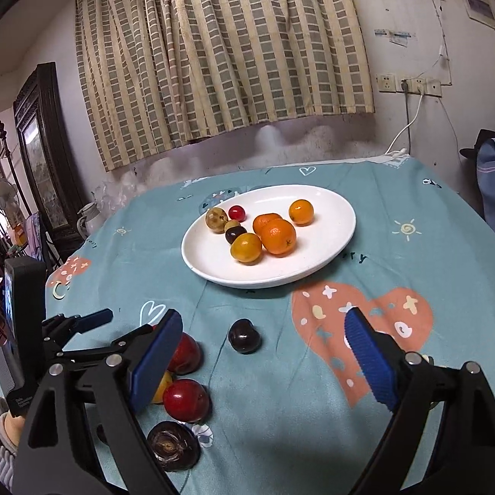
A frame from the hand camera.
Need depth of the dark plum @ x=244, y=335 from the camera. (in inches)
The distance between the lens and the dark plum @ x=244, y=335 is 8.0 inches.
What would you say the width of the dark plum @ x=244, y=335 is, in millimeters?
From the image, the width of the dark plum @ x=244, y=335 is estimated at 28 millimeters.
